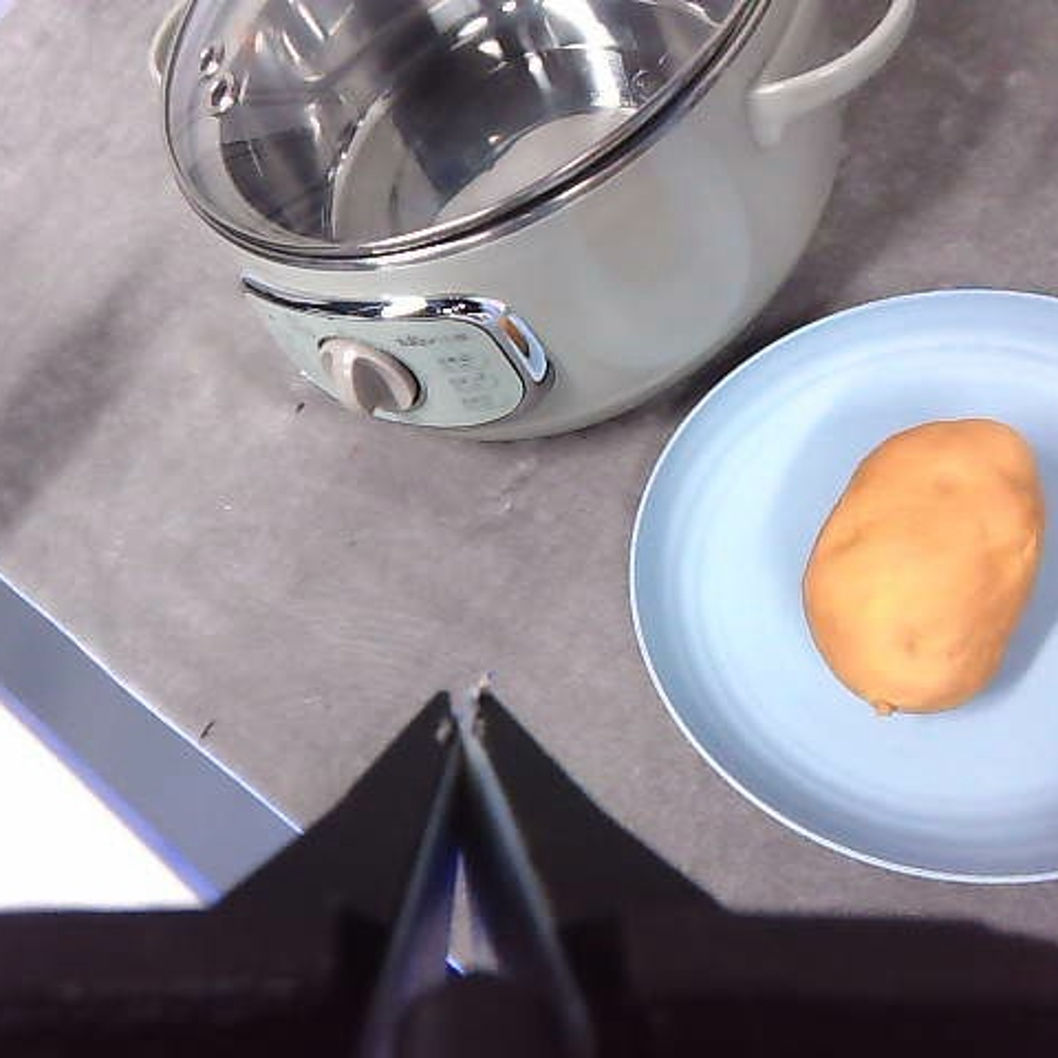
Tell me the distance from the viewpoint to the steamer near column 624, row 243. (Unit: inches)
12.4 inches
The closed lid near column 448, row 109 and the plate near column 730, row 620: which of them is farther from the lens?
The closed lid
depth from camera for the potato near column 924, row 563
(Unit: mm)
287 millimeters
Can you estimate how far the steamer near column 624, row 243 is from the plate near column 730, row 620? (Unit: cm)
13.8 centimeters
